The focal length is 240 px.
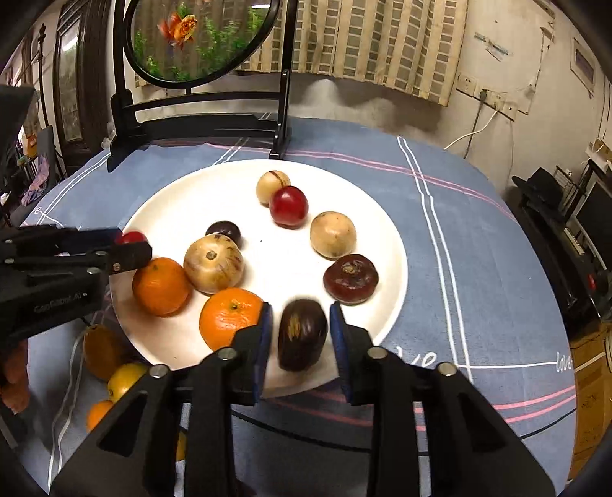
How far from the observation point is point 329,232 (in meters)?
0.20

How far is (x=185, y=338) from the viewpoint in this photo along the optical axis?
144 mm

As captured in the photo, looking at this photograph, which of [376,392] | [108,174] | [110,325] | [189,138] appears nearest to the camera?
[376,392]

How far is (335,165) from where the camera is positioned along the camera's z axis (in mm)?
326

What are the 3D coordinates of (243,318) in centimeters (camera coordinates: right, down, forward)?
(-3.3, 3.8, 12.5)

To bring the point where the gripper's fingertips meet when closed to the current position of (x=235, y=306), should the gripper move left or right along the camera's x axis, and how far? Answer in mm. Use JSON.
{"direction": "left", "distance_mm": 40}

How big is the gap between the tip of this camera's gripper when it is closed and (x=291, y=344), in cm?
3.2

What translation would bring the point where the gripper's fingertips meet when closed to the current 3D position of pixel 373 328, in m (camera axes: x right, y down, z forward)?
(0.046, 0.016, 0.016)

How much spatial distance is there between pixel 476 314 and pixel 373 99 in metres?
0.92

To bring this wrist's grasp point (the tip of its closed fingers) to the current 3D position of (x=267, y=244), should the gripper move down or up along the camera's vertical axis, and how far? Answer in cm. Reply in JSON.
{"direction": "up", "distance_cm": 4.2}

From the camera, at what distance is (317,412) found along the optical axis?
12.3 cm

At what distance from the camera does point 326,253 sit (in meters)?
0.20

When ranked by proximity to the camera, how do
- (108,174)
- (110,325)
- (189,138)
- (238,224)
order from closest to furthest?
(110,325) < (238,224) < (108,174) < (189,138)

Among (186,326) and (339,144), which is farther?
(339,144)

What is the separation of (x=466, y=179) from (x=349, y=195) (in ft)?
0.94

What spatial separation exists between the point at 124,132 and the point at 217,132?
0.22 m

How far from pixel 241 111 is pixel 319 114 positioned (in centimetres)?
35.3

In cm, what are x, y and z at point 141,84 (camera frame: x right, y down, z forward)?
(-82.2, -84.1, 75.7)

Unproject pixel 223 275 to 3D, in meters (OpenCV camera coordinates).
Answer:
(-0.056, 0.018, 0.158)

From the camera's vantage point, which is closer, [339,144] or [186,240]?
[186,240]

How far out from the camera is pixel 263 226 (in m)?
0.23

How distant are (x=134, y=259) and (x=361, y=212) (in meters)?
0.20

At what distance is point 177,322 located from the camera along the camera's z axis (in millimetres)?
152

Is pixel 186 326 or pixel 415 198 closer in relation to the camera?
pixel 186 326

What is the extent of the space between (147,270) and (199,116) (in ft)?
1.07

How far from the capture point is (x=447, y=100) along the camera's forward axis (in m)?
0.59

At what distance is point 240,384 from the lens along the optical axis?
0.208 ft
